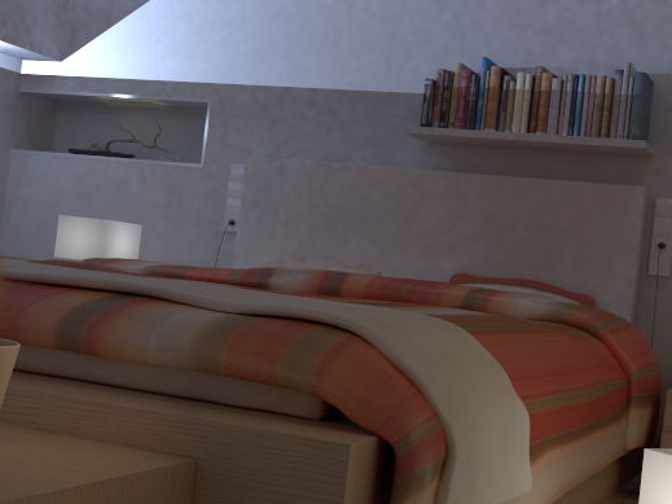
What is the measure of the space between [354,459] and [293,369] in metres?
0.18

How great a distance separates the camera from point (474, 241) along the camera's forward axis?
4386 mm

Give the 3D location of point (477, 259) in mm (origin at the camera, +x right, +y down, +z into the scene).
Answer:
(541, 30, 4381)

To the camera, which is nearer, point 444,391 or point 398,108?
point 444,391

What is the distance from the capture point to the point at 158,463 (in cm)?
143

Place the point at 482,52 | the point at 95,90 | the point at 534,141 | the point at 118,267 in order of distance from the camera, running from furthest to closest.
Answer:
the point at 95,90
the point at 482,52
the point at 534,141
the point at 118,267

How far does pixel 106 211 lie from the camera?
5.17 meters

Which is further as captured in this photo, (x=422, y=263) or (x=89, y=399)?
(x=422, y=263)

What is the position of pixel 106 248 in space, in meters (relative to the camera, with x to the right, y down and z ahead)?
(-0.90, -0.02, 4.55)

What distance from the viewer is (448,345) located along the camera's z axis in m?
1.83

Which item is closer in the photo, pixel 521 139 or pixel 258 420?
pixel 258 420

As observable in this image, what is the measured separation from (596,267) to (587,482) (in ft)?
4.63

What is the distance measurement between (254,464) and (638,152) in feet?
9.94

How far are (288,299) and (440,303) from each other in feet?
4.70

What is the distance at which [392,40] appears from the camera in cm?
468

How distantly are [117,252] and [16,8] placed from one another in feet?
4.02

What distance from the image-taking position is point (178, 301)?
1.77 m

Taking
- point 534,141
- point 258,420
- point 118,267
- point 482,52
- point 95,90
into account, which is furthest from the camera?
point 95,90

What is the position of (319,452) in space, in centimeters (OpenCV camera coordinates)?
(-2, 25, 142)

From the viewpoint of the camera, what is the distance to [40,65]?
536 centimetres

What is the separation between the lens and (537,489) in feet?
6.75

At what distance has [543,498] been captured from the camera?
2.11 meters

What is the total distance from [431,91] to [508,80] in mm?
295
